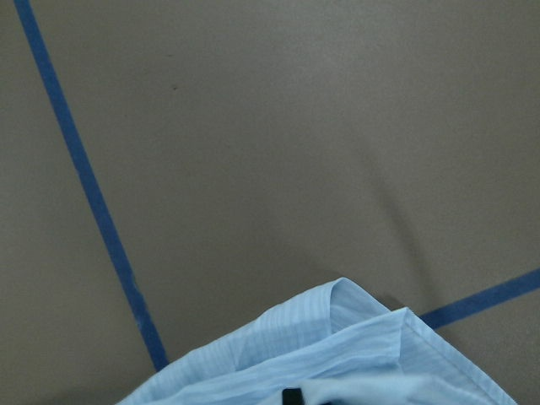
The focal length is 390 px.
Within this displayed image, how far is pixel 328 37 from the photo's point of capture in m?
0.233

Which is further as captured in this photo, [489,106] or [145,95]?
[145,95]

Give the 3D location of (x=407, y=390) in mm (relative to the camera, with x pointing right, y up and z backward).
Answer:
(71, -98, -201)

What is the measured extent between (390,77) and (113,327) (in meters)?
0.220

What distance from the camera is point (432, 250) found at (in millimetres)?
212

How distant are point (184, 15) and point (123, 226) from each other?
13.7 cm

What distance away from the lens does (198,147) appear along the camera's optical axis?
23.8cm

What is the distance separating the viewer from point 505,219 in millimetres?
208

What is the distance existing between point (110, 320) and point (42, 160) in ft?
0.362

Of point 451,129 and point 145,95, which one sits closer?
point 451,129

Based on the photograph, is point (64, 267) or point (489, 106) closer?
point (489, 106)

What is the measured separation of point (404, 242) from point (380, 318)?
0.043 meters

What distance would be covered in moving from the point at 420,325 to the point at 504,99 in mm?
134

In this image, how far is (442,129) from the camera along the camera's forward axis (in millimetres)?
217

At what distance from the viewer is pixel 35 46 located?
0.253 meters

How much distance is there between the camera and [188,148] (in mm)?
239

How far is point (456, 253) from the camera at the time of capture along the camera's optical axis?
0.211m

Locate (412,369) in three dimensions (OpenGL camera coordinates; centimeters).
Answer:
(7.6, -9.1, -21.1)

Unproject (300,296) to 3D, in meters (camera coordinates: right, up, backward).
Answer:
(0.016, -0.053, -0.216)

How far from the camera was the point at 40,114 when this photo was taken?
0.251 metres

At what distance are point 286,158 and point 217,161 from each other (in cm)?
4.2
